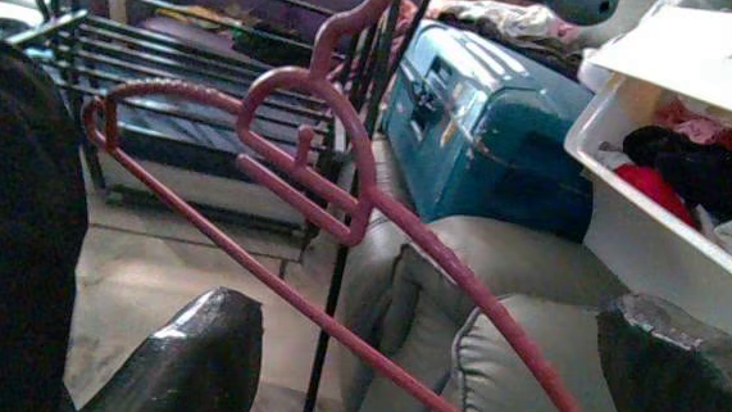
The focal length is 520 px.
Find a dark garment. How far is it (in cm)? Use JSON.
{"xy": [718, 179], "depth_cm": 53.6}
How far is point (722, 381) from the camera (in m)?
0.068
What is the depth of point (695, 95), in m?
0.475
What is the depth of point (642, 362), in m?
0.083
